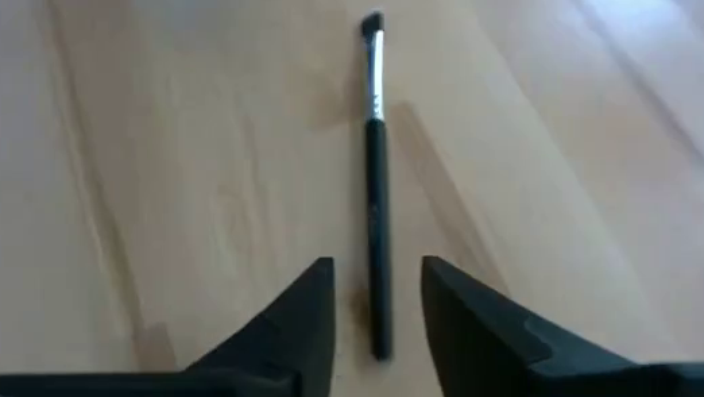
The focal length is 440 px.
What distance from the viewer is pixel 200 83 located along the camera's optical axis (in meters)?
0.175

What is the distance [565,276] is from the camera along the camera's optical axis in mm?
153

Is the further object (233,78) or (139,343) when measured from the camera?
(233,78)

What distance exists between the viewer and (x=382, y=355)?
13.9cm

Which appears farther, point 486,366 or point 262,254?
point 262,254

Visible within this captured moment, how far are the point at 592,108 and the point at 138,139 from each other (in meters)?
0.179

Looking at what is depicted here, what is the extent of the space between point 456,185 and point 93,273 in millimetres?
131

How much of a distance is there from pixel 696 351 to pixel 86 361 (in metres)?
0.199

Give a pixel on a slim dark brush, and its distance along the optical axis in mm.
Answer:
[375, 180], 161 mm

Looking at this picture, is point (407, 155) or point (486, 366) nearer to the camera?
point (486, 366)

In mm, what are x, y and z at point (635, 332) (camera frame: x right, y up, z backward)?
(95, -45, -147)

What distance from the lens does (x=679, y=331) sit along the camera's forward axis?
147 mm

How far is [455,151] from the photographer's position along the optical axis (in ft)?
0.552

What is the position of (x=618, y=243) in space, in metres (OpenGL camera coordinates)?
(0.096, -0.016, -0.158)

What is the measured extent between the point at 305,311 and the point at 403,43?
142 mm

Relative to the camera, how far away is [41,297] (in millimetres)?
143

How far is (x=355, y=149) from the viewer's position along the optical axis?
167 millimetres

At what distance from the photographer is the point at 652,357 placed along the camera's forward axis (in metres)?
0.144
